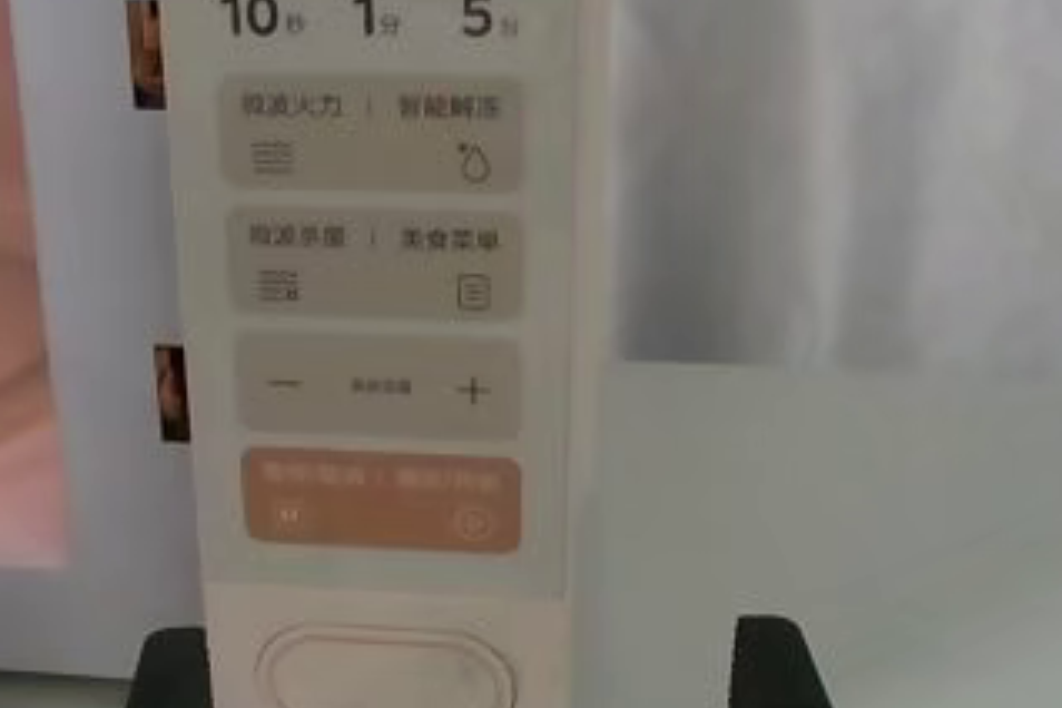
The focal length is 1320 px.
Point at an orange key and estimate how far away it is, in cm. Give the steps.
Position in the image: (382, 499)
Endpoints: (244, 493), (517, 507)
Apparent span = √((517 − 244)² + (507 − 493)²) = 273 px
True span ≈ 5.9 cm
Depth = focal length × true span ÷ apparent span = 1320 × 5.9 ÷ 273 = 28.5 cm
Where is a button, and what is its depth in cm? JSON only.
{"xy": [382, 679], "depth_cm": 29.5}
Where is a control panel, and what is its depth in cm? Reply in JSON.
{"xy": [369, 222], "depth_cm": 26.0}
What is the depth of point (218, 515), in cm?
28.6
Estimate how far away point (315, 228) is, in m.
0.262
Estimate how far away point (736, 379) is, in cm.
53.7
